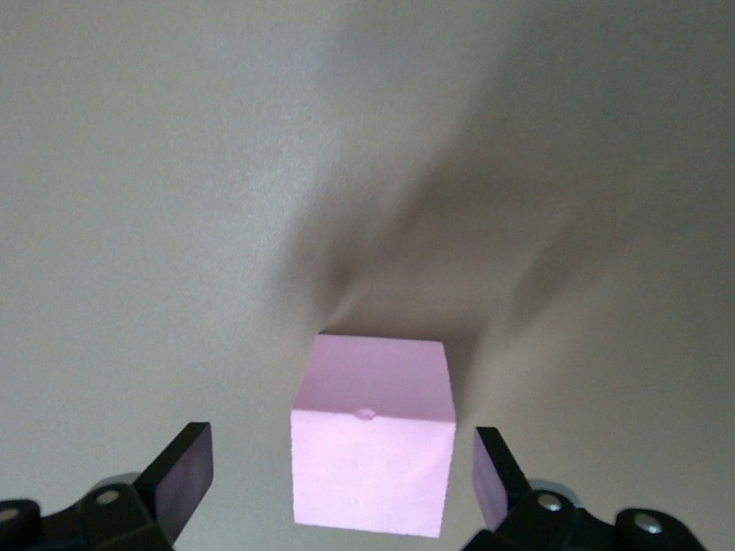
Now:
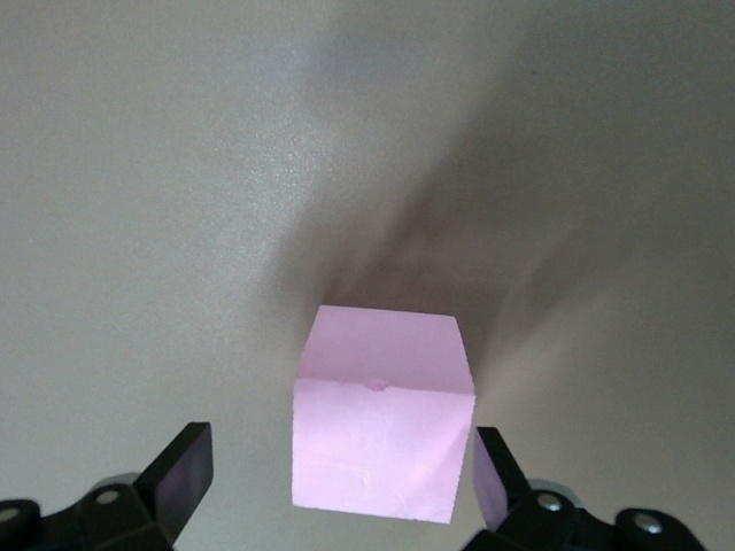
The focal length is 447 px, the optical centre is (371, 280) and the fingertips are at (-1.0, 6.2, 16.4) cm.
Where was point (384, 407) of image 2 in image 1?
[373, 434]
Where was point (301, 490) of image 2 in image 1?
[301, 509]
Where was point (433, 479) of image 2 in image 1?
[421, 498]
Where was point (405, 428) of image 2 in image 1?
[394, 453]
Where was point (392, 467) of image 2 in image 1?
[383, 488]
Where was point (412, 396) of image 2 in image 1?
[399, 425]
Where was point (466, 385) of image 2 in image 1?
[448, 413]
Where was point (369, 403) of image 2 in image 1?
[359, 431]
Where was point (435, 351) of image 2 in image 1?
[421, 380]
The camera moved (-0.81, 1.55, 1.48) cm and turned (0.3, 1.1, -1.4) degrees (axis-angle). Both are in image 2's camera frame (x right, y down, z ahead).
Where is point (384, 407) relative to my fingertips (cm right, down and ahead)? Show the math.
Match in image 1: (373, 434)
Lens distortion: small
Corrected for the turn = (373, 434) rotated by (-0.3, -1.1, 1.4) degrees = (361, 437)
Disparity in y = 437 - 407 = 30 px
Pixels from centre = 437 - 280 = 157 px
Depth = (focal length * move down - pixels from centre * move ahead) / disparity = (447 * 1.55 - 157 * 1.48) / 30 = (692.85 - 232.36) / 30 = 460.49 / 30 = 15.3 cm
Right of the camera = (x - centre x) * depth / focal length = (384 - 371) * 15.3 / 447 = 0.4 cm
Down from the camera = (y - centre y) * depth / focal length = (407 - 280) * 15.3 / 447 = 4.3 cm
From the fingertips = (right, down, depth) - fingertips = (0.4, 4.3, 15.3) - (-1.0, 6.2, 16.4) = (1.4, -1.9, -1.1) cm
Between the fingers? no
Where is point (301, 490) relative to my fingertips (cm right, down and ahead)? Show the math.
Match in image 1: (301, 509)
Lens distortion: small
Corrected for the turn = (301, 509) rotated by (-0.3, -1.1, 1.4) degrees = (286, 511)
Disparity in y = 511 - 490 = 21 px
Pixels from centre = 511 - 280 = 231 px
Depth = (focal length * move down - pixels from centre * move ahead) / disparity = (447 * 1.55 - 231 * 1.48) / 21 = (692.85 - 341.88) / 21 = 350.97 / 21 = 16.7 cm
Right of the camera = (x - centre x) * depth / focal length = (301 - 371) * 16.7 / 447 = -2.6 cm
Down from the camera = (y - centre y) * depth / focal length = (490 - 280) * 16.7 / 447 = 7.8 cm
From the fingertips = (right, down, depth) - fingertips = (-2.6, 7.8, 16.7) - (-1.0, 6.2, 16.4) = (-1.6, 1.6, 0.3) cm
Between the fingers? maybe
